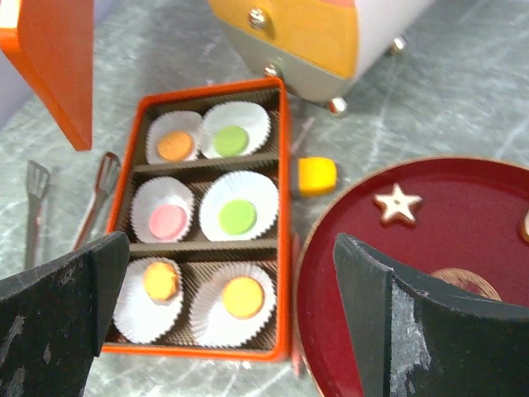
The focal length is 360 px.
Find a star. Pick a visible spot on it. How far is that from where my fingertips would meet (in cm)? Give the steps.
Where the fingertips would meet: pixel (230, 242), depth: about 14.9 cm
Star: pixel (397, 203), depth: about 37.9 cm
Forward = object depth - fingertip depth = 37.9 - 14.9 = 23.0 cm
Right of the fingertips: about 16.7 cm
Down from the fingertips: about -1.2 cm
Total distance = sqrt(forward^2 + right^2 + down^2) = sqrt(23.0^2 + 16.7^2 + (-1.2)^2) = 28.4 cm
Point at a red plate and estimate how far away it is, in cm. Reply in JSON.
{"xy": [479, 193], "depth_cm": 37.0}
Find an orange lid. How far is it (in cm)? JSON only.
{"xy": [44, 31], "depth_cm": 31.0}
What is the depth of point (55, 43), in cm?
33.2
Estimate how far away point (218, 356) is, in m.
0.319
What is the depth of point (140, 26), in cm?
66.7
